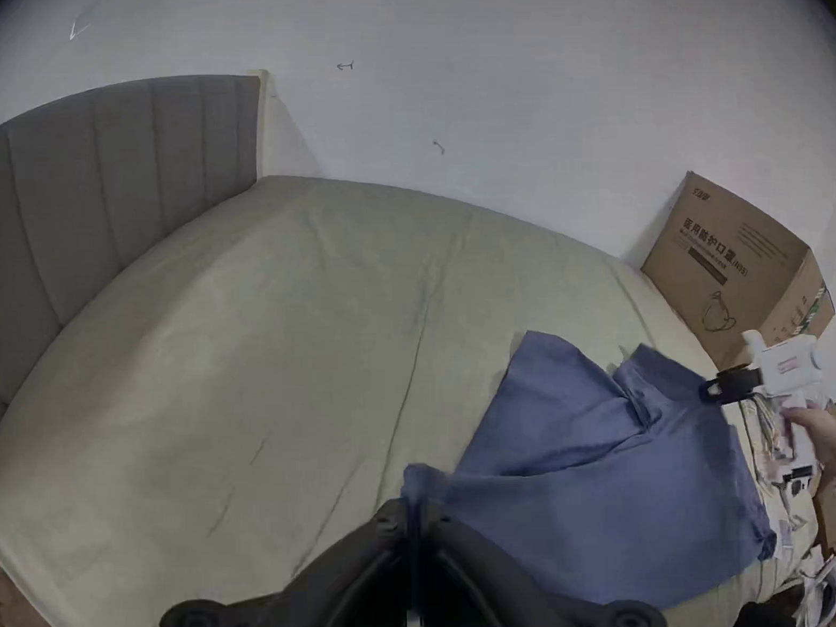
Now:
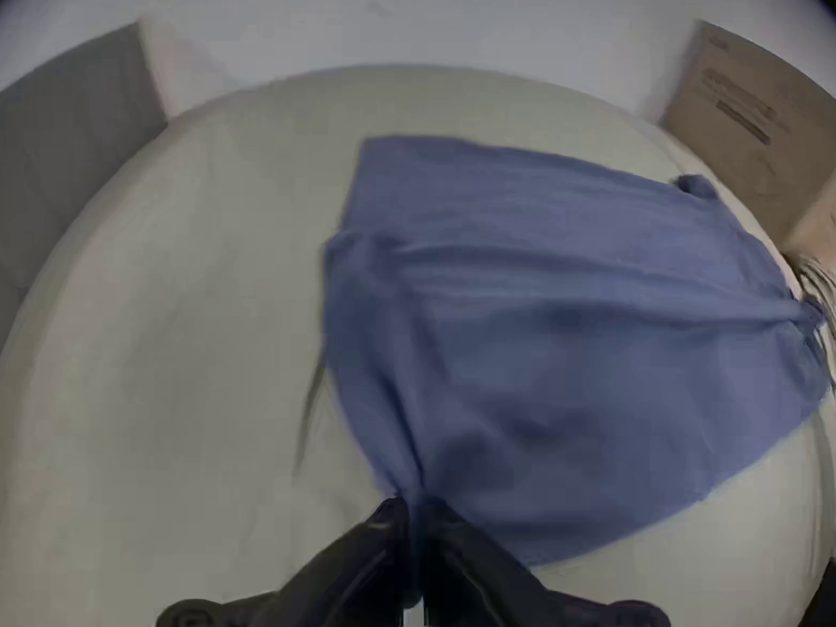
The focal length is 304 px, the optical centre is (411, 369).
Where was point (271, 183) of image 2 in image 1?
[384, 301]
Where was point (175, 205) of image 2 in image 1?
[314, 287]
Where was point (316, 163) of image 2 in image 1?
[410, 296]
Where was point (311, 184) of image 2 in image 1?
[409, 311]
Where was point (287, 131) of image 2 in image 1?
[385, 260]
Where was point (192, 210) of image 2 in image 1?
[331, 298]
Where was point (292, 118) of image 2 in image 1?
[386, 247]
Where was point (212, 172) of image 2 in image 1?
[337, 272]
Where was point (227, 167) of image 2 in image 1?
[349, 274]
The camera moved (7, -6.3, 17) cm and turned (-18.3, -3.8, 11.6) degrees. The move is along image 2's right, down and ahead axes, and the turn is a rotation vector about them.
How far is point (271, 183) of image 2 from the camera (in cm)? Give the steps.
Same point in image 1: (384, 301)
Lens distortion: too large to triangulate
Depth by eye ~ 19.9 cm
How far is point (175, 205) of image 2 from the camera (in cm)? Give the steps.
Same point in image 1: (314, 287)
Lens distortion: too large to triangulate
Depth by eye ~ 19.8 cm
